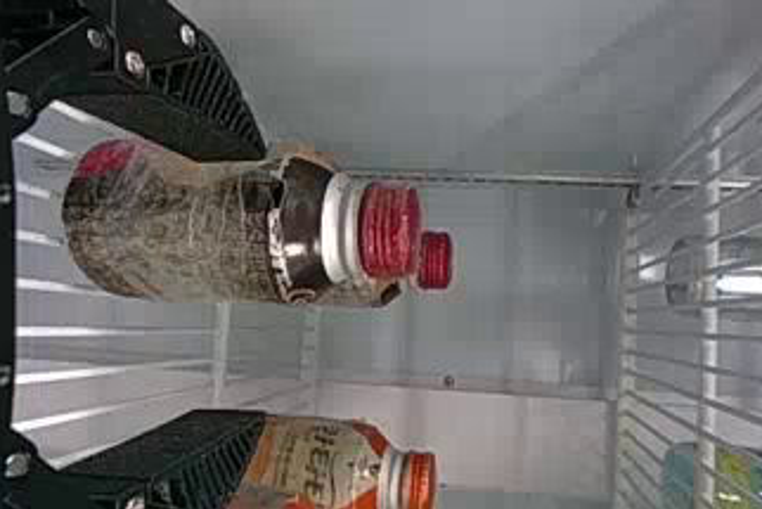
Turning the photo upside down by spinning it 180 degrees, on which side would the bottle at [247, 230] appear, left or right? right
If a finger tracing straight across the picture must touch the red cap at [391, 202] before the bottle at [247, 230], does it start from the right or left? right
